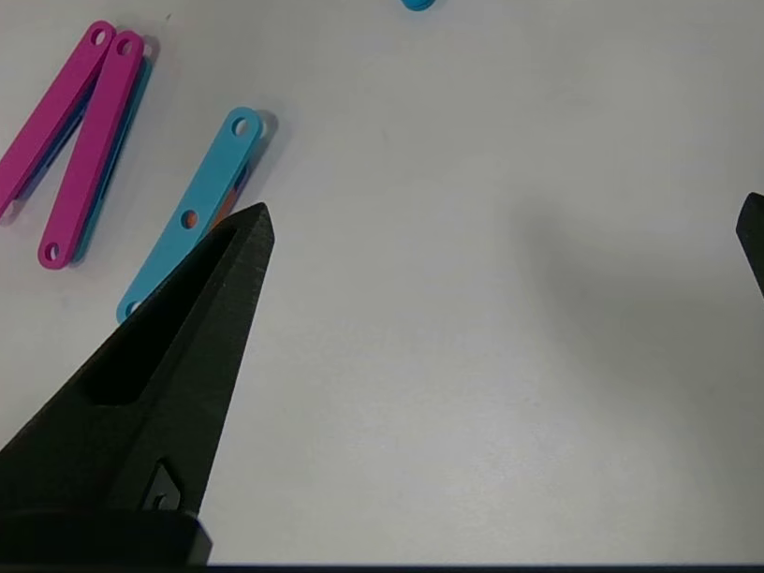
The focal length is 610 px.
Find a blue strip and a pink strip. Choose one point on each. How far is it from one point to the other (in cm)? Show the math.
Blue strip: pixel (218, 176), depth ≈ 28.5 cm
Pink strip: pixel (123, 61), depth ≈ 31.3 cm
Offset in the image plane ≈ 8.8 cm
Depth offset = 31.3 - 28.5 = 2.8 cm
Straight-line distance = √(offset in the image plane² + depth offset²) = √(8.8² + 2.8²) = 9.2 cm
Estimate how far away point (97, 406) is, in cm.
7.6
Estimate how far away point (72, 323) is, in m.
0.308
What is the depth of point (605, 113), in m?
0.253
